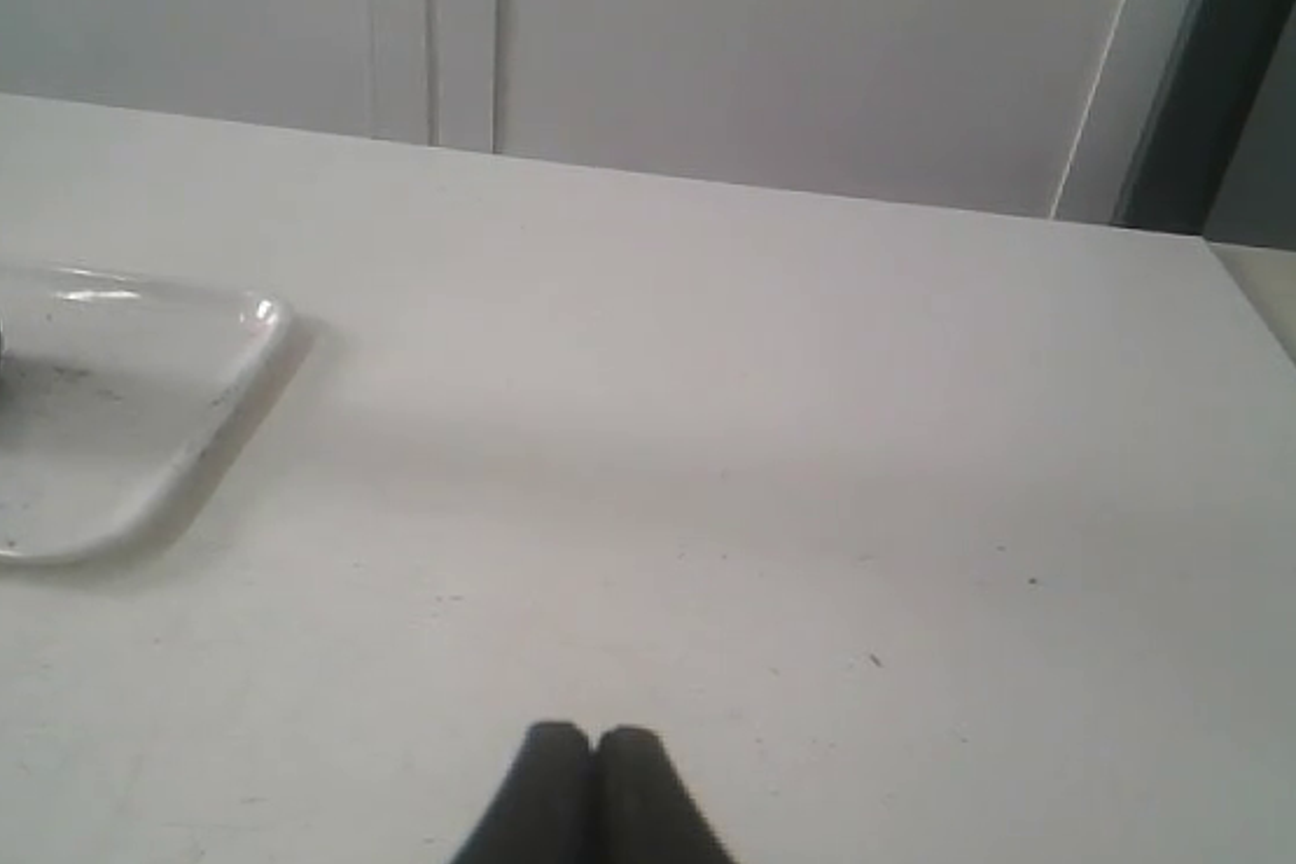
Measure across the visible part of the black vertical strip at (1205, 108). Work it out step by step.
Physical size ≈ 6.7 cm
Opposite edges: (1164, 94), (1245, 123)
Size in the image = √((1245 − 1164)² + (123 − 94)²) = 86 px
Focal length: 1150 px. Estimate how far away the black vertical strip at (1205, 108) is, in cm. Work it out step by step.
Depth = focal length × physical size ÷ size in the image = 1150 × 6.7 ÷ 86 = 89.6 cm
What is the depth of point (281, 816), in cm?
29.9
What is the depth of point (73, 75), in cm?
115.2
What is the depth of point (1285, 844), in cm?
31.8
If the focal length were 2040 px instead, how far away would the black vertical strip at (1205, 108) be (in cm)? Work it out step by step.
Depth = focal length × physical size ÷ size in the image = 2040 × 6.7 ÷ 86 = 158.9 cm
